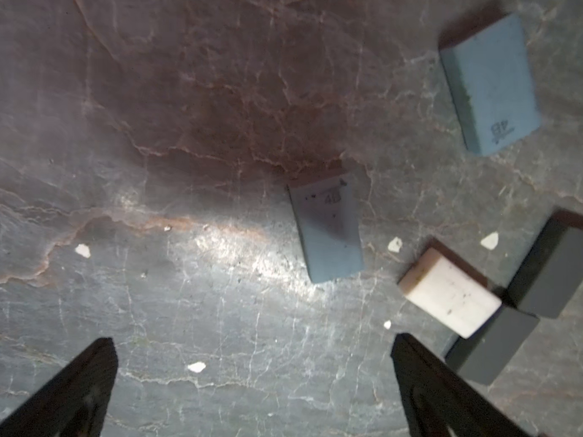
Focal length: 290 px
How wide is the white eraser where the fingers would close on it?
2.5 centimetres
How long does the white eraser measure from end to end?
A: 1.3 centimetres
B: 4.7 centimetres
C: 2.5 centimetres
B
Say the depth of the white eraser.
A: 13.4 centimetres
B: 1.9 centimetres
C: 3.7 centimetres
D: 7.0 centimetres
A
